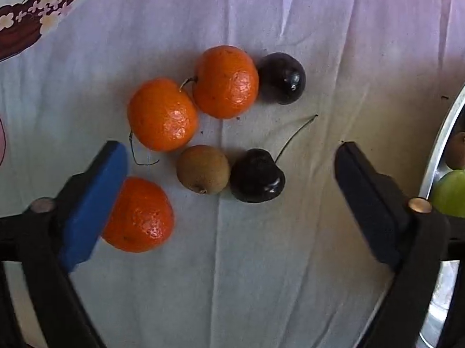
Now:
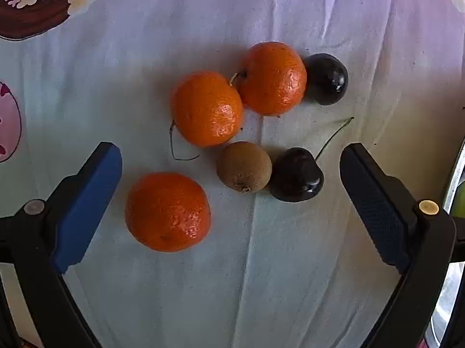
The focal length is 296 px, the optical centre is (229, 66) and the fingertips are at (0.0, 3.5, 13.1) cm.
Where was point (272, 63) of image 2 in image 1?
[218, 67]
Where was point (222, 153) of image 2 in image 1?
[180, 156]
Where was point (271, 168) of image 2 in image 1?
[228, 170]
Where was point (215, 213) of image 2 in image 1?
[180, 214]
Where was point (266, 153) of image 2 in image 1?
[223, 155]
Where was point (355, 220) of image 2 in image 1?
[327, 218]
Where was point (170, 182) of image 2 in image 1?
[129, 185]
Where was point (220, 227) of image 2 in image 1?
[187, 228]
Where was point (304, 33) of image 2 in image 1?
[261, 33]
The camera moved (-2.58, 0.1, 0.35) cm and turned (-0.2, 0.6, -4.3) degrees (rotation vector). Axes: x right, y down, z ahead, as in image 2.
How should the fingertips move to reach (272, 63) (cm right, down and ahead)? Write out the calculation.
Same point in image 1: (218, 67)
Lens distortion: small
With the camera's turn undone = (218, 67) rotated by (0.2, -0.6, 4.3) degrees = (215, 65)
Disparity in x = 215 - 272 = -57 px
Pixels from centre = 215 - 229 = -14 px
Depth = (focal length · move right - pixels from centre · move ahead) / disparity = (296 · (-2.58) - (-14) · 0.35) / (-57) = (-763.68 - (-4.9)) / (-57) = -758.78 / (-57) = 13.3 cm
Right of the camera = (x - centre x) · depth / focal length = (272 - 229) · 13.3 / 296 = 1.9 cm
Down from the camera = (y - centre y) · depth / focal length = (63 - 66) · 13.3 / 296 = -0.1 cm
From the fingertips = (right, down, depth) - fingertips = (1.9, -0.1, 13.3) - (0.0, 3.5, 13.1) = (1.9, -3.6, 0.2) cm
Between the fingers? no
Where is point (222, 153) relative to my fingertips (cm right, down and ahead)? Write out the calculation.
Same point in image 1: (180, 156)
Lens distortion: small
With the camera's turn undone = (180, 156) rotated by (0.2, -0.6, 4.3) degrees = (170, 151)
Disparity in x = 170 - 222 = -52 px
Pixels from centre = 170 - 229 = -59 px
Depth = (focal length · move right - pixels from centre · move ahead) / disparity = (296 · (-2.58) - (-59) · 0.35) / (-52) = (-763.68 - (-20.65)) / (-52) = -743.03 / (-52) = 14.3 cm
Right of the camera = (x - centre x) · depth / focal length = (222 - 229) · 14.3 / 296 = -0.3 cm
Down from the camera = (y - centre y) · depth / focal length = (153 - 66) · 14.3 / 296 = 4.2 cm
From the fingertips = (right, down, depth) - fingertips = (-0.3, 4.2, 14.3) - (0.0, 3.5, 13.1) = (-0.3, 0.7, 1.2) cm
Between the fingers? maybe
